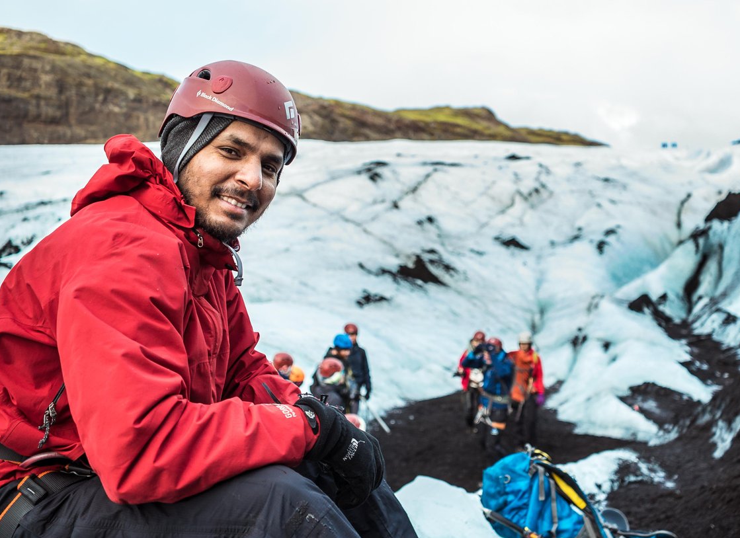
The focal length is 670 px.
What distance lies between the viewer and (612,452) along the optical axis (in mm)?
9619

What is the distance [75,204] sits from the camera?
80.6 inches

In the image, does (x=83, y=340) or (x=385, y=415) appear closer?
(x=83, y=340)

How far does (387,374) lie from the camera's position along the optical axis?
15634 millimetres

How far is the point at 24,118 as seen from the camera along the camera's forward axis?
42.2 m

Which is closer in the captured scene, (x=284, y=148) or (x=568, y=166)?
(x=284, y=148)

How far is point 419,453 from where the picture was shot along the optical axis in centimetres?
1126

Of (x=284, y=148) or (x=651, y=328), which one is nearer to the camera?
(x=284, y=148)

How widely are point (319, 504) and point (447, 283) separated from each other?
2029 centimetres

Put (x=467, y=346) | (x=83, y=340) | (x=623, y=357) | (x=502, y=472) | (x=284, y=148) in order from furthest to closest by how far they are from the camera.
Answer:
(x=467, y=346) > (x=623, y=357) > (x=502, y=472) > (x=284, y=148) > (x=83, y=340)

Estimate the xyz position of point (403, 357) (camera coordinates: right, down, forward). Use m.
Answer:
(0.82, 2.23, 16.70)

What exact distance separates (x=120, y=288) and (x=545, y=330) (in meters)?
20.2

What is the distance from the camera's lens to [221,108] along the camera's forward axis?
2268 millimetres

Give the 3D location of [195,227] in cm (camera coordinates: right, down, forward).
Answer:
(-57, -14, 214)

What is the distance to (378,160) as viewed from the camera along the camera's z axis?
2741cm

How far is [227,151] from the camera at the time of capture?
2.29 meters

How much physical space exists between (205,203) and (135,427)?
3.05 feet

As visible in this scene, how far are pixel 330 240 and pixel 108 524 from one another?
65.1 ft

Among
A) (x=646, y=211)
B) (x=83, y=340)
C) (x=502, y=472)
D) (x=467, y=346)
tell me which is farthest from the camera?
(x=646, y=211)

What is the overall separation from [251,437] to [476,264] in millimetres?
22231

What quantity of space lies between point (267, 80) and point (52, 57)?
51.4m

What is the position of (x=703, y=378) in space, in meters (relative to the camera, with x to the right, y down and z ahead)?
(7.09, 2.33, 14.48)

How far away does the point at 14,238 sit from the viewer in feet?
53.7
